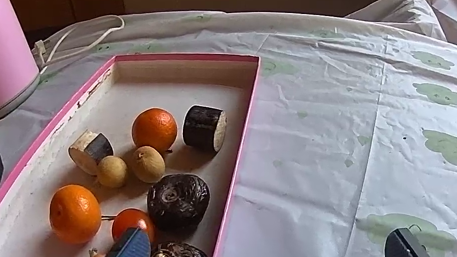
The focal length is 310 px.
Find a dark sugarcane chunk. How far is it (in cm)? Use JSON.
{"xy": [206, 123], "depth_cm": 23.9}
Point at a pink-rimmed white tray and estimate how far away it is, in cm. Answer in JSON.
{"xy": [14, 252], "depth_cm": 16.8}
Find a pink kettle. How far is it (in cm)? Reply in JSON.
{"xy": [6, 85], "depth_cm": 31.8}
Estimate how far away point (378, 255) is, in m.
0.185
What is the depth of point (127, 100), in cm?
31.8
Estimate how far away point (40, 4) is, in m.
1.008
